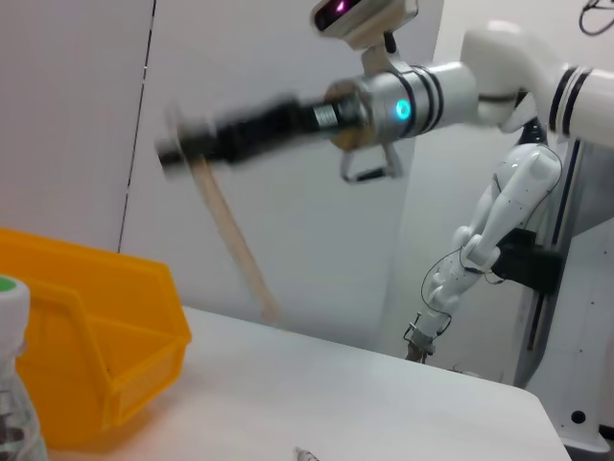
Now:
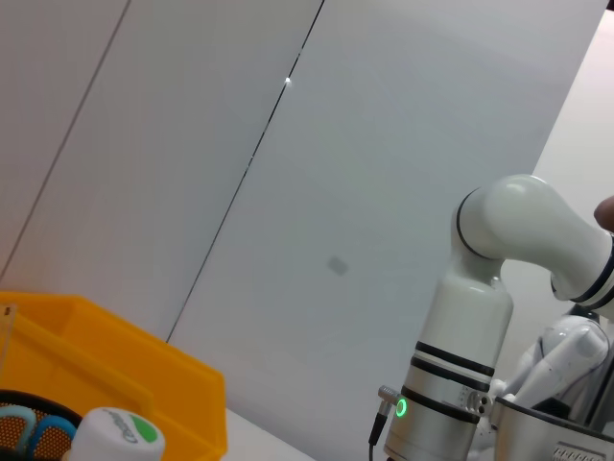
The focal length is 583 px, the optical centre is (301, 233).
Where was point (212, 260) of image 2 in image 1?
[139, 166]
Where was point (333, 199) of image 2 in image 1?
[248, 67]
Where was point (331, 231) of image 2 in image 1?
[255, 103]
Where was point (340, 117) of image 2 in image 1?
out of view
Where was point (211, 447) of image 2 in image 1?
[173, 337]
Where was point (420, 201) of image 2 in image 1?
[339, 45]
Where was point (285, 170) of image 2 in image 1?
[188, 48]
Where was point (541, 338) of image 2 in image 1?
[496, 175]
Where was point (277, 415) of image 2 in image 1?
[249, 302]
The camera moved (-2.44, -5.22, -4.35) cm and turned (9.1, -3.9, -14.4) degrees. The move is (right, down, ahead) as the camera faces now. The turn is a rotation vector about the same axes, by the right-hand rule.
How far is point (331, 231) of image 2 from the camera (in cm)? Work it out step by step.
In image 1: (255, 103)
Lens distortion: small
Corrected for the turn = (255, 103) rotated by (-9.1, 3.9, 14.4) degrees = (317, 195)
Shift in y = 195 - 231 = -36 px
Pixels from centre = 195 - 233 = -38 px
Depth = (focal length * move down - pixels from centre * move ahead) / shift = (583 * (-5.22) - (-38) * (-4.35)) / (-36) = (-3043.26 - 165.3) / (-36) = -3208.56 / (-36) = 89.1 cm
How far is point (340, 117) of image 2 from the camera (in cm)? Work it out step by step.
In image 1: out of view, so can't triangulate
Depth ≈ 91.3 cm
